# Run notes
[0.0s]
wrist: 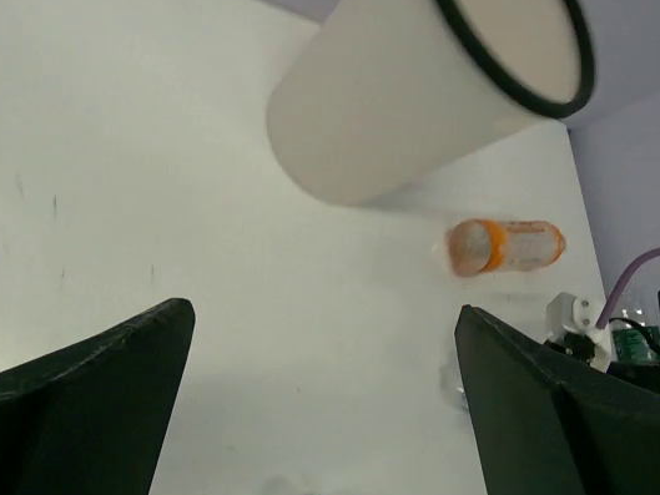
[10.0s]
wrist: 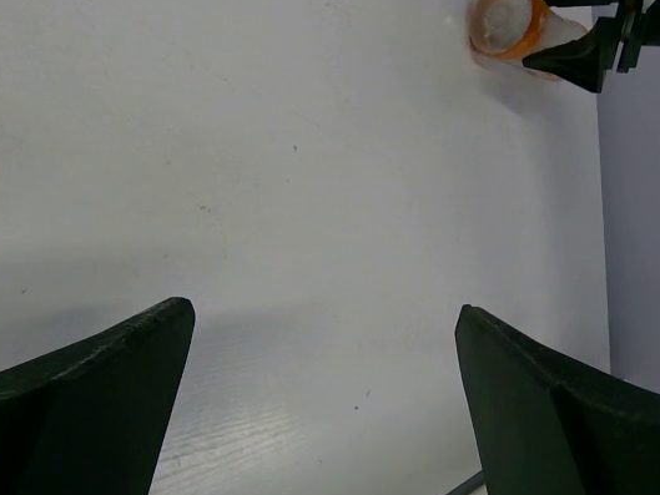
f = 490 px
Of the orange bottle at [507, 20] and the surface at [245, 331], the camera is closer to the surface at [245, 331].
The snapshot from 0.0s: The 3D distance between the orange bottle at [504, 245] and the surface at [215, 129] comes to 346 millimetres.
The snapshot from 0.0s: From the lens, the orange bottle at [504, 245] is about 568 millimetres away.
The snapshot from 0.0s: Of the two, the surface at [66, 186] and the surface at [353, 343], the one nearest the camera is the surface at [66, 186].
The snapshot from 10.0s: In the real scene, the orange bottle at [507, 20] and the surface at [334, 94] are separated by 217 millimetres, point to point.
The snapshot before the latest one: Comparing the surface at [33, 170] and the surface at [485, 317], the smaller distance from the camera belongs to the surface at [485, 317].
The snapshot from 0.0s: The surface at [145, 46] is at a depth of 447 millimetres.
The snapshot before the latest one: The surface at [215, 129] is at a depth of 465 millimetres.
